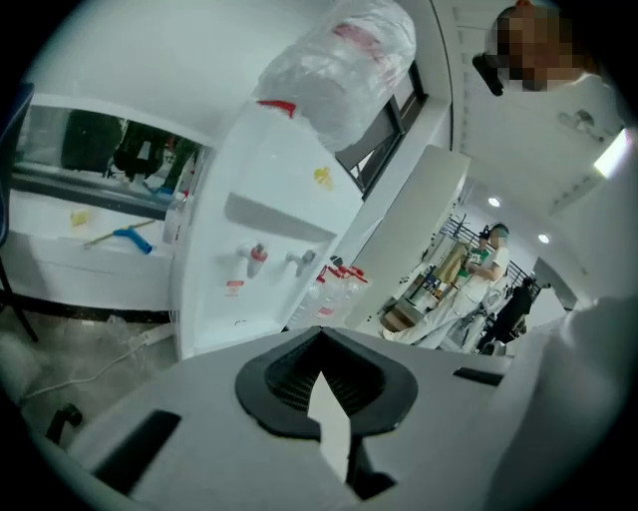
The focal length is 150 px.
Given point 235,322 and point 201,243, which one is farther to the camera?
point 235,322

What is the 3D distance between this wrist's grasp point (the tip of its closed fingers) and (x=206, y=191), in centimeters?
17.4

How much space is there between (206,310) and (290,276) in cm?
20.0

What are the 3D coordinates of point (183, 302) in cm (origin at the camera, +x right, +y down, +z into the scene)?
(-20.4, 7.6, 17.7)

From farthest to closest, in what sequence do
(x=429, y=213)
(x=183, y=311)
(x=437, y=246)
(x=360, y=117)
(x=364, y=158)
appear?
(x=437, y=246) > (x=364, y=158) > (x=429, y=213) > (x=360, y=117) > (x=183, y=311)

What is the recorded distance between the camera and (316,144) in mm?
174

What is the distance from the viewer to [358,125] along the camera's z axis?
0.831ft

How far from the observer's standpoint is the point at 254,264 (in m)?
0.211

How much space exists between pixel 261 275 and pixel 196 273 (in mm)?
139

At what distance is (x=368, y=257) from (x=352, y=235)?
27.0cm

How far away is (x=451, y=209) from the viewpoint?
1.153m

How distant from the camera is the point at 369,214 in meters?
1.335

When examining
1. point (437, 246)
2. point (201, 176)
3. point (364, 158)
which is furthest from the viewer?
point (437, 246)

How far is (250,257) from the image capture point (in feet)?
0.680

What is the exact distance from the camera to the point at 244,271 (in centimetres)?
26.6

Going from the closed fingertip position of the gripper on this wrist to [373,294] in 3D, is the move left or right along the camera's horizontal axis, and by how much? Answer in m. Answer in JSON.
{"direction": "right", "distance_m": 0.472}

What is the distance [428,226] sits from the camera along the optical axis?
3.353 feet

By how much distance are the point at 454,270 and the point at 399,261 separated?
1.219 metres

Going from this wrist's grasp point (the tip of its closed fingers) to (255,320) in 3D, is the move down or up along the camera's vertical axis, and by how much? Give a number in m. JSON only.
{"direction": "down", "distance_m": 0.135}

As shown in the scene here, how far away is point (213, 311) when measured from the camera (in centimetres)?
26.0

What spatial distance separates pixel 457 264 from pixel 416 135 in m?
1.637

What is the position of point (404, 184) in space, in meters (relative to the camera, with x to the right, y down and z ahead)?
(0.761, -0.608, 1.166)

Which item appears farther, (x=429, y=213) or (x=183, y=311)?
(x=429, y=213)

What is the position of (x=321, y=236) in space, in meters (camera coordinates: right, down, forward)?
(0.006, -0.037, 0.330)

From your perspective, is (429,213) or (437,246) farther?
(437,246)

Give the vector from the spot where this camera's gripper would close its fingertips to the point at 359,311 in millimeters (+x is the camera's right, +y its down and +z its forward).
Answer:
(362, 486, 1178)

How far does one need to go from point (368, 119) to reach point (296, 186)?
25.7 cm
